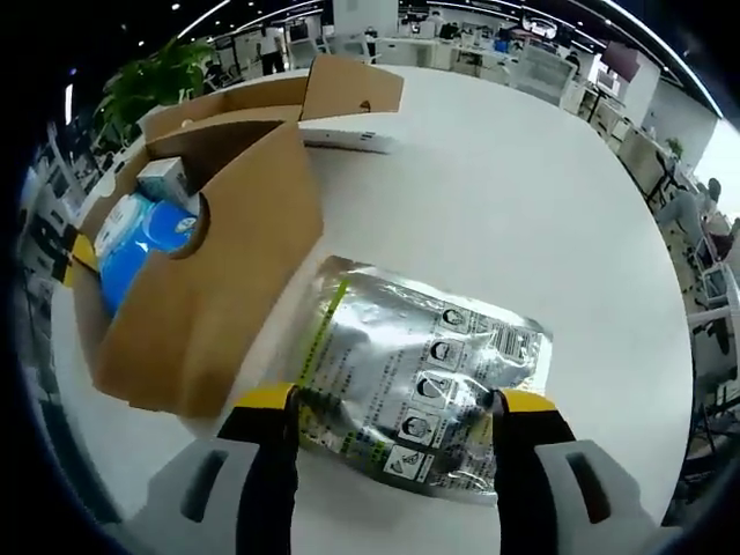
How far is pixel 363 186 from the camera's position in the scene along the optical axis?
210mm

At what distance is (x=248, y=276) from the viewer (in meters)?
0.110

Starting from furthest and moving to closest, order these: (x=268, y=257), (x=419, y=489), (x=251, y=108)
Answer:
1. (x=251, y=108)
2. (x=268, y=257)
3. (x=419, y=489)

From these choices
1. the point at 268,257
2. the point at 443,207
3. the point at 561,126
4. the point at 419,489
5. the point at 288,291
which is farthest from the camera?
the point at 561,126

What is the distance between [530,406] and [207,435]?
185mm

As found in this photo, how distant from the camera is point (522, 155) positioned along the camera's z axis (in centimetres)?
26.2

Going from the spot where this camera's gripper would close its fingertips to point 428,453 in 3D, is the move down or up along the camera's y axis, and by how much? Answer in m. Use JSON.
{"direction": "down", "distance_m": 0.028}

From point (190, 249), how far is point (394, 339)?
10.7cm

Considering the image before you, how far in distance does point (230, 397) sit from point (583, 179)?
47.1 centimetres

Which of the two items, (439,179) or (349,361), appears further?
(439,179)

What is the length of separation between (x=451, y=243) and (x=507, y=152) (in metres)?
0.198

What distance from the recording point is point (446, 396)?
11.1cm

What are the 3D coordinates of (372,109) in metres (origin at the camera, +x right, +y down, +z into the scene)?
(-0.011, -0.127, 0.146)

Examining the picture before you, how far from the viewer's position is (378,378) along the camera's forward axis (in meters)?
0.116

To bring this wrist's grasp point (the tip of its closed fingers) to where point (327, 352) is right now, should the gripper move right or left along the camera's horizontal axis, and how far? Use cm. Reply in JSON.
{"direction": "left", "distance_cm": 4.3}

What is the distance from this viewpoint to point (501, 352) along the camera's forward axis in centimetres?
12.2

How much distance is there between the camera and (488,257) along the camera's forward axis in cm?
17.3

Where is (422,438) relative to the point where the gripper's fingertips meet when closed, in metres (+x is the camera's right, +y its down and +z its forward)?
(0.006, 0.021, -0.027)

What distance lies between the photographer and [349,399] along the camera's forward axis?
0.365 ft

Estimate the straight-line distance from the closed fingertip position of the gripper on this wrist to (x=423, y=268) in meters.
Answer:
0.076

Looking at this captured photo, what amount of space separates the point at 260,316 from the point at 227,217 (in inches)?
2.65

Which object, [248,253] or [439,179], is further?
[439,179]

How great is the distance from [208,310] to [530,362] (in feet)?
0.562

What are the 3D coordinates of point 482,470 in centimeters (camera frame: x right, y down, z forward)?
(4.9, 9.6, 9.1)

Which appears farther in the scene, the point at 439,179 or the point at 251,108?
the point at 251,108

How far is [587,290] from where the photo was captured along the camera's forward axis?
0.161 metres

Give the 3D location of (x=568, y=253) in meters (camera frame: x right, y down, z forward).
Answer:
(0.166, -0.026, 0.180)
